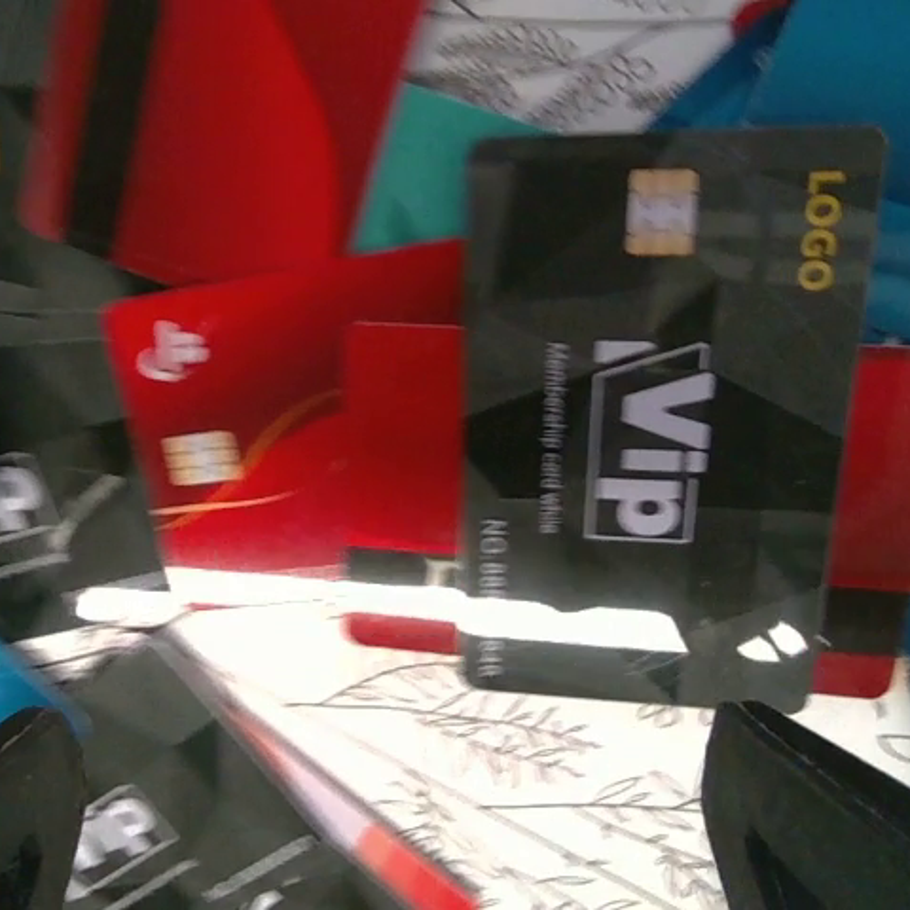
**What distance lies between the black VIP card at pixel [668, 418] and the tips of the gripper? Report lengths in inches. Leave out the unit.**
2.4

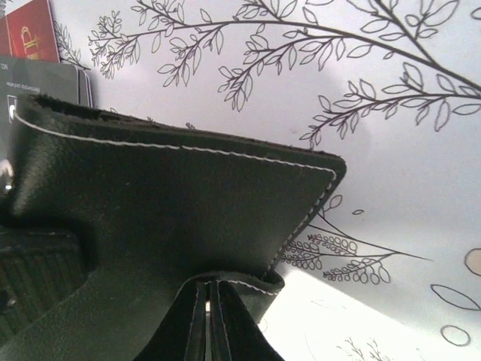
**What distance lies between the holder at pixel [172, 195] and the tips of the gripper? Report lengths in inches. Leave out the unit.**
1.6

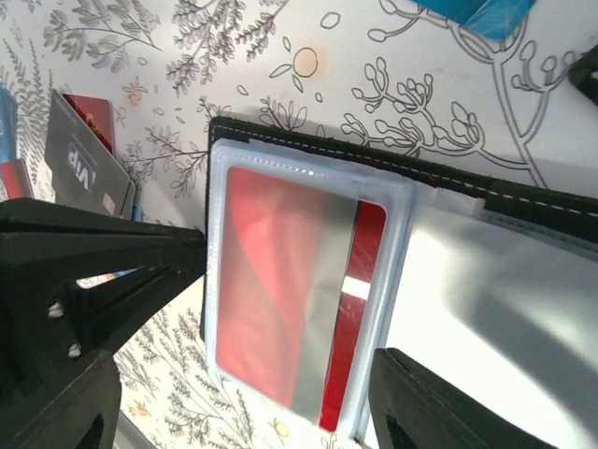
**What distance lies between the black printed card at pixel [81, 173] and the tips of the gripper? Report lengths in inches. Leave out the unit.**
7.2

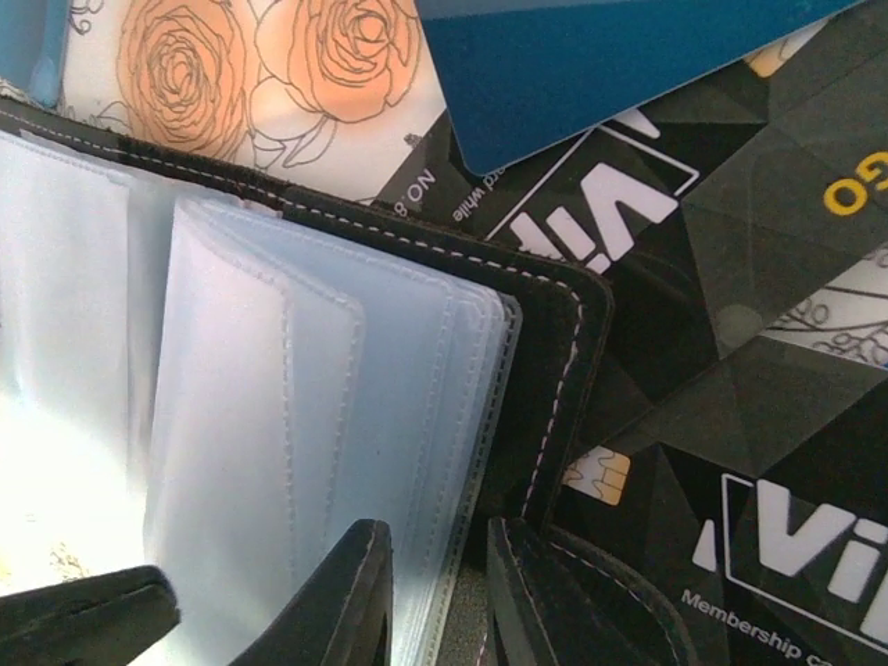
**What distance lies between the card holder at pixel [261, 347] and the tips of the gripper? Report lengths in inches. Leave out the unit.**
1.8

